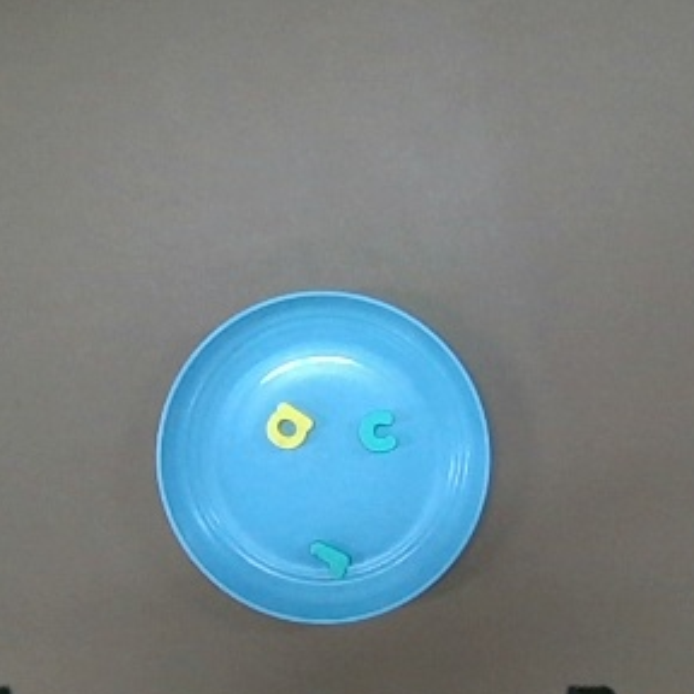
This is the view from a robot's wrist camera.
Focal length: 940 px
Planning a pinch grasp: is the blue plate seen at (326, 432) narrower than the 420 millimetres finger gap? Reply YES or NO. YES
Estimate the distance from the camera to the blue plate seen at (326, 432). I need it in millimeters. approx. 570 millimetres
